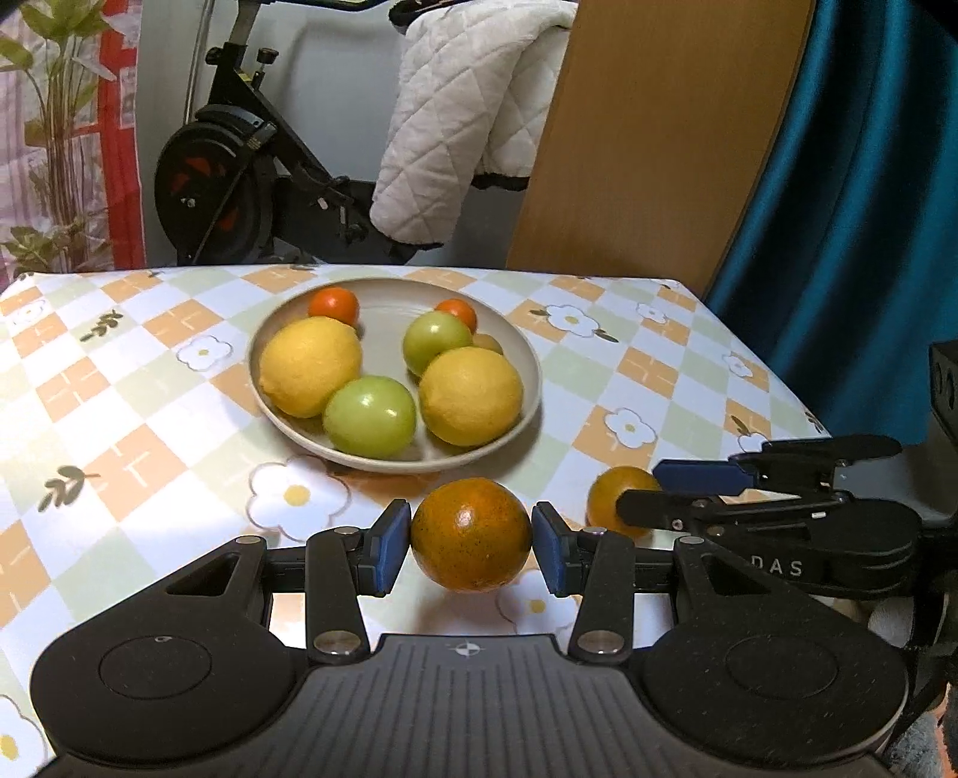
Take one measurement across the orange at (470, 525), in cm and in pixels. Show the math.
True span ≈ 3.8 cm
Edges: (470, 478), (470, 591)
Apparent span = 591 - 478 = 113 px
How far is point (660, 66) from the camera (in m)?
0.418
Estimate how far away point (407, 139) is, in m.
0.664
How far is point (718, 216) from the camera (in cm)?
53.3
